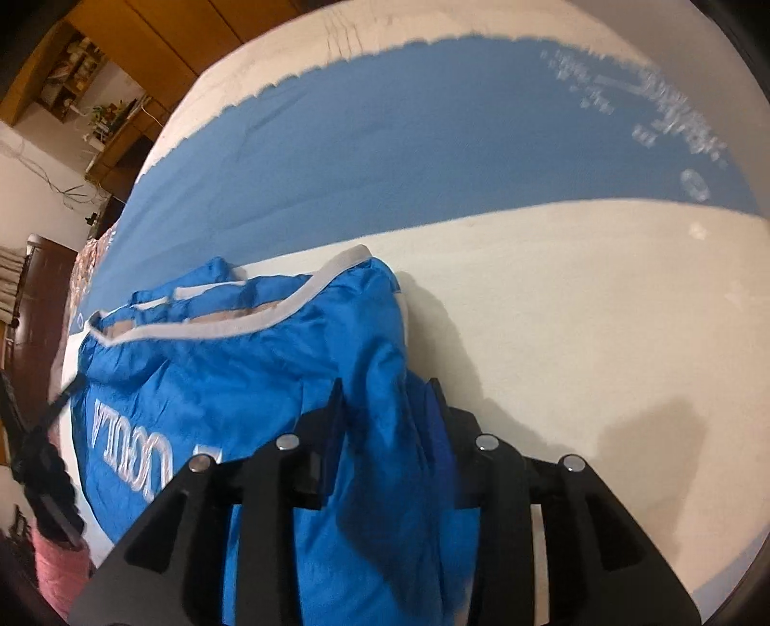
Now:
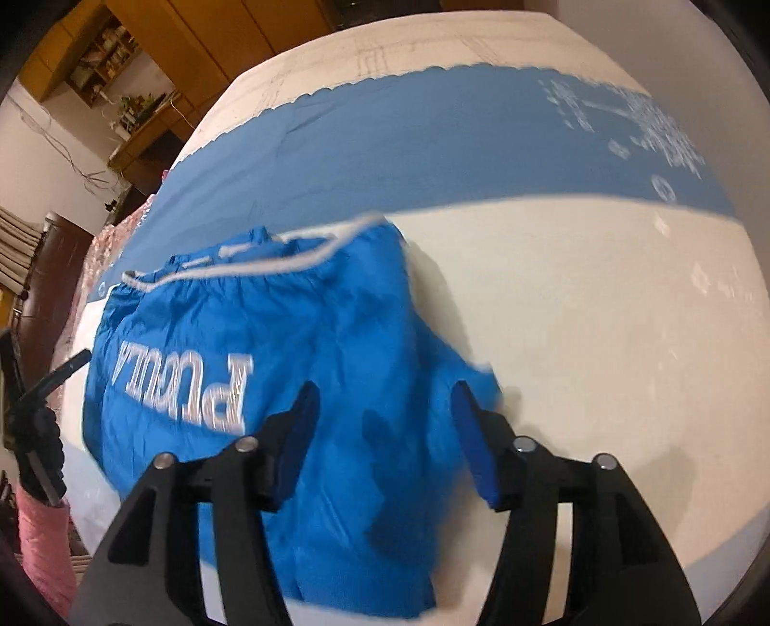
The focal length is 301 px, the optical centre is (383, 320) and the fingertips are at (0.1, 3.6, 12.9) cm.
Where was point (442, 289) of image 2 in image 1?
[440, 325]
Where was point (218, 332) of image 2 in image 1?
[181, 408]
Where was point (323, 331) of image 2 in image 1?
[295, 409]
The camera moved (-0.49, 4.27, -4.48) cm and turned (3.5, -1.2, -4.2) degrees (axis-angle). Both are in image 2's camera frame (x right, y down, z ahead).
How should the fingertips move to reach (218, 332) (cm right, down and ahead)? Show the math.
In image 1: (181, 408)
Lens distortion: too large to triangulate
Depth by eye ≈ 20.9 cm
Right of the camera ≈ -12.8 cm
Down from the camera ≈ 0.9 cm
From the fingertips = (right, down, depth) - fingertips = (-12.8, 0.9, 20.9) - (0.1, 3.6, 12.9) = (-12.9, -2.7, 8.0) cm
Between the fingers? no
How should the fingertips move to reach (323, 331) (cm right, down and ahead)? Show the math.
In image 1: (295, 409)
Lens distortion: small
Without the rotation = (295, 409) rotated by (-3.5, 1.2, 4.2) degrees = (293, 422)
Parallax in y = 422 - 331 = 91 px
Pixels from centre = 422 - 320 = 102 px
Depth = (focal length · move down - pixels from centre · move ahead) / parallax = (301 · 4.27 - 102 · (-4.48)) / 91 = (1285.27 - (-456.96)) / 91 = 1742.23 / 91 = 19.1 cm
Right of the camera = (x - centre x) · depth / focal length = (323 - 383) · 19.1 / 301 = -3.8 cm
Down from the camera = (y - centre y) · depth / focal length = (331 - 320) · 19.1 / 301 = 0.7 cm
From the fingertips = (right, down, depth) - fingertips = (-3.8, 0.7, 19.1) - (0.1, 3.6, 12.9) = (-3.9, -2.9, 6.2) cm
Between the fingers? no
